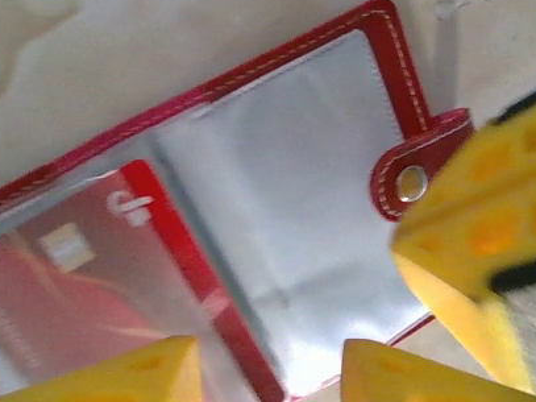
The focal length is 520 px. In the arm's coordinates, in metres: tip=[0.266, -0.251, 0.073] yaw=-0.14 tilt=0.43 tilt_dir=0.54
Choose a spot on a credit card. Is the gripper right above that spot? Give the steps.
Credit card: at (66, 276)
Spot straight below the gripper: (209, 269)
Gap right in the image ≈ -0.037 m
Gap up in the image ≈ 0.002 m
Image right, in the arm's axes = (cos(yaw), sin(yaw)) = (cos(-0.14), sin(-0.14)) = (0.990, -0.140)
Image up, in the arm's axes = (-sin(yaw), cos(yaw)) = (0.140, 0.990)
Move = gap right × image right + gap up × image up = -0.037 × (0.990, -0.140) + 0.002 × (0.140, 0.990) = (-0.036, 0.007) m
Target = tip + move = (0.266, -0.251) + (-0.036, 0.007) = (0.230, -0.244) m
Length of the move = √((-0.036)² + 0.007²) = 0.037 m
Lined up (within 0.02 m)? 0.037 ≥ 0.02, so no
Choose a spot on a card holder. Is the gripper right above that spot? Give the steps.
Card holder: at (275, 185)
Spot straight below the gripper: (209, 269)
Gap right in the image ≈ 0.021 m
Gap up in the image ≈ 0.020 m
Image right, in the arm's axes = (cos(yaw), sin(yaw)) = (cos(-0.14), sin(-0.14)) = (0.990, -0.140)
Image up, in the arm's axes = (-sin(yaw), cos(yaw)) = (0.140, 0.990)
Move = gap right × image right + gap up × image up = 0.021 × (0.990, -0.140) + 0.020 × (0.140, 0.990) = (0.024, 0.017) m
Target = tip + move = (0.266, -0.251) + (0.024, 0.017) = (0.290, -0.234) m
Length of the move = √(0.024² + 0.017²) = 0.029 m
Lined up (within 0.02 m)? 0.029 ≥ 0.02, so no
